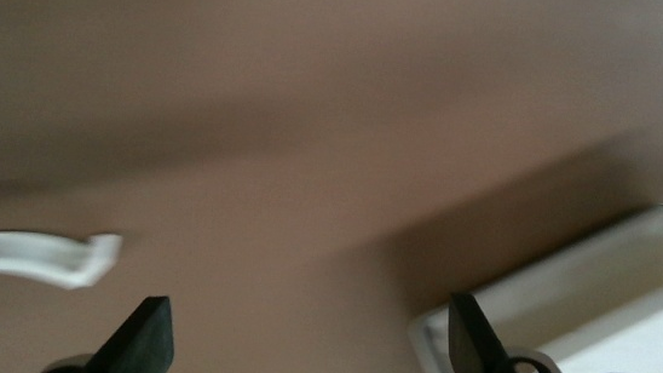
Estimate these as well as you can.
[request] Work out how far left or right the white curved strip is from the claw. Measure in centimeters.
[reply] 16.0 to the left
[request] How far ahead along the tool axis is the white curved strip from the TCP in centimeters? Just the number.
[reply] 11.4
